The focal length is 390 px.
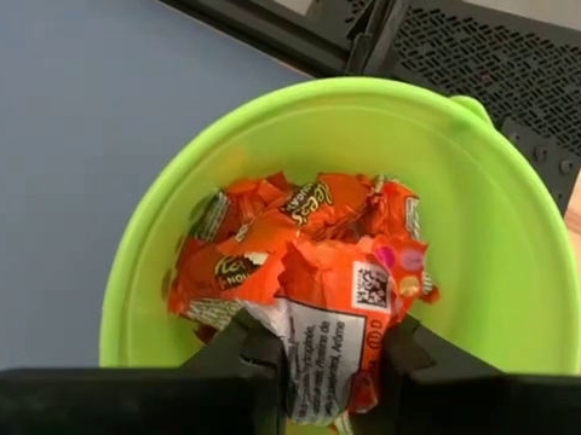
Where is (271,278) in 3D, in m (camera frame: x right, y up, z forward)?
(-0.004, -0.012, 0.078)

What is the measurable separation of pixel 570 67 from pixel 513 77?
10.3 centimetres

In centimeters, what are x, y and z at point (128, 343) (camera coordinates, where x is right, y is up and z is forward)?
(-4.5, -3.5, 10.6)

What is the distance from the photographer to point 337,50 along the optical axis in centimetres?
21.4

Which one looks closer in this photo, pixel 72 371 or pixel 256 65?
pixel 72 371

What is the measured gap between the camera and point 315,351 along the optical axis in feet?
0.24

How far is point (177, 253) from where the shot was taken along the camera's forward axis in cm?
15.3

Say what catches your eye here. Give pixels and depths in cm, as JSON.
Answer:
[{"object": "orange candy wrapper", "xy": [332, 320], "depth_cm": 7.4}, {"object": "lime green basket", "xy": [495, 230], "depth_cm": 14.3}]

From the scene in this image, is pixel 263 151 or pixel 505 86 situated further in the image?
pixel 505 86

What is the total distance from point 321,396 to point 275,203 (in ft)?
0.31

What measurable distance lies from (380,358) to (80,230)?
0.18m

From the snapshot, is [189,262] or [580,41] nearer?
[189,262]

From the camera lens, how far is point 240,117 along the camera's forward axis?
10.5 centimetres

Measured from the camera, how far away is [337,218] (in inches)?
6.20

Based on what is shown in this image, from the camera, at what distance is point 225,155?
0.411ft

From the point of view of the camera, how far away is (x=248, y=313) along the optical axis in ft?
0.25

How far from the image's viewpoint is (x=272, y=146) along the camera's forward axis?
13.8 cm

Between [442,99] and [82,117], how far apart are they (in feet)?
0.57
